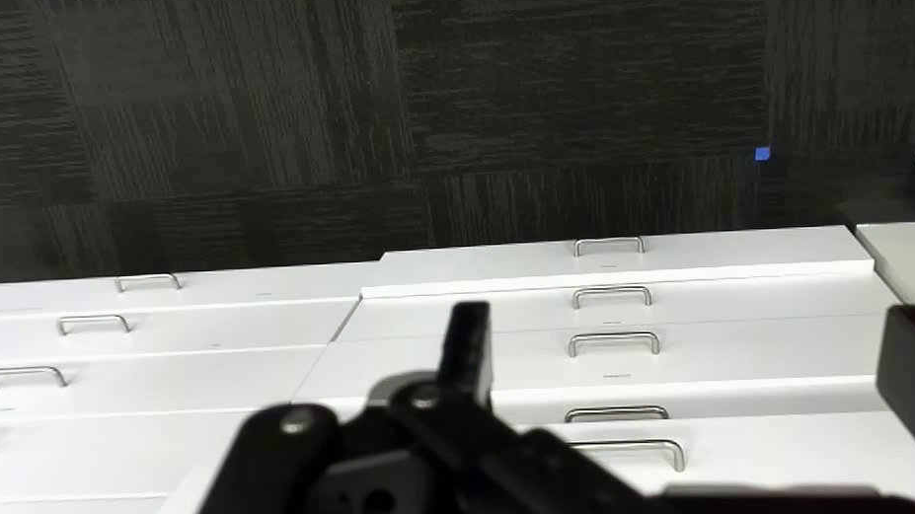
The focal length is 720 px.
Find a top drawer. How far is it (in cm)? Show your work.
Location: (769, 252)
Opposite edges: (370, 274), (862, 248)
Apparent size = sqrt((862 - 370)^2 + (274 - 248)^2) = 493 px
True size: about 77.0 cm
Depth = focal length * true size / apparent size = 720 * 77.0 / 493 = 112.5 cm
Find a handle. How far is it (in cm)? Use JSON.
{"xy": [589, 335], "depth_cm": 91.2}
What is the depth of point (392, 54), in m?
1.235
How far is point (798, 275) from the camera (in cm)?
106.2
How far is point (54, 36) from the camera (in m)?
1.257
